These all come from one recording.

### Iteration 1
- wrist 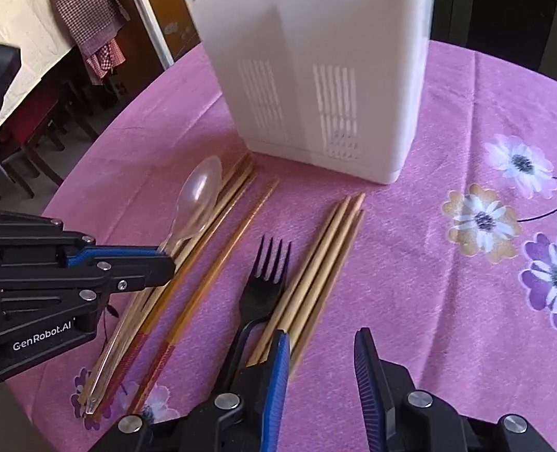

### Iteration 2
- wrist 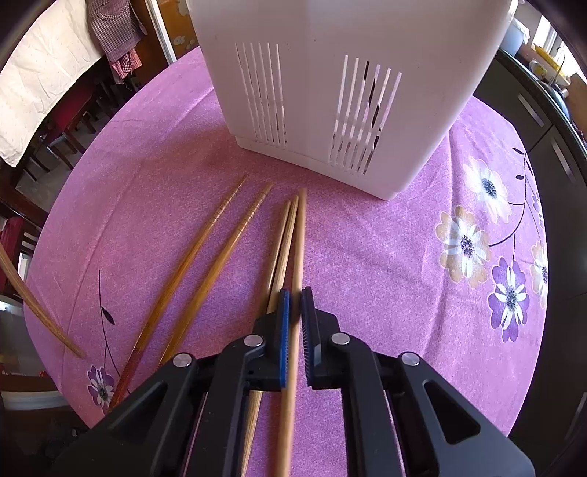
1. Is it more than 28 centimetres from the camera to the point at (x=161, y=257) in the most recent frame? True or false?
false
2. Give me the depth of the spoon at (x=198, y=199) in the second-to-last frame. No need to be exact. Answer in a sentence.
The spoon at (x=198, y=199) in the second-to-last frame sits about 17 centimetres away.
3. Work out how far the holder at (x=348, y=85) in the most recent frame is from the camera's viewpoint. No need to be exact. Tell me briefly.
Close to 8 centimetres.
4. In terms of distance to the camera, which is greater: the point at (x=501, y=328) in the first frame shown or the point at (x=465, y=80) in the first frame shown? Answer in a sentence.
That's the point at (x=465, y=80) in the first frame shown.
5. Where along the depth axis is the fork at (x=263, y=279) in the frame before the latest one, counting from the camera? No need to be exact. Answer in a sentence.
It's about 20 centimetres away.
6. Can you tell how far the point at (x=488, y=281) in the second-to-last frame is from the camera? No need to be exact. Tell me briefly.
Maybe 17 centimetres.
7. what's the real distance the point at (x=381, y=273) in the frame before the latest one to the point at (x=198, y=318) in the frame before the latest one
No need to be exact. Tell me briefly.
About 12 centimetres, straight-line.
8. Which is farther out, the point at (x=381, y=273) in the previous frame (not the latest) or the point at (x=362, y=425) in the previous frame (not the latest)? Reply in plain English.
The point at (x=381, y=273) in the previous frame (not the latest), I'd say.
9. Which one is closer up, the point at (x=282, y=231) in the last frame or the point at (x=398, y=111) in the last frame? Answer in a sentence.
Pretty sure it's the point at (x=398, y=111) in the last frame.
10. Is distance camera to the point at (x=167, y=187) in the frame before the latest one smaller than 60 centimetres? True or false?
true
